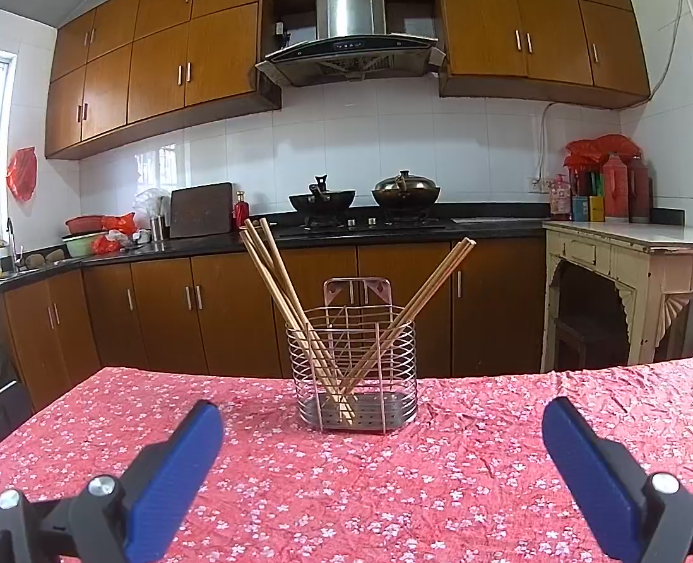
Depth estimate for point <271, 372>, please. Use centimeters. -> About 163.3 centimeters.
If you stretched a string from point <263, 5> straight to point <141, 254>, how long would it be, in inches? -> About 52.2 inches.
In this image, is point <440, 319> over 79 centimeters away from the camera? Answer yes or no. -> Yes.
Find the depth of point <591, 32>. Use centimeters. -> About 129.7 centimeters.
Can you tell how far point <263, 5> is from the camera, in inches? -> About 59.5 inches.
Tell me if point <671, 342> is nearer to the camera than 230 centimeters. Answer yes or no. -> Yes.
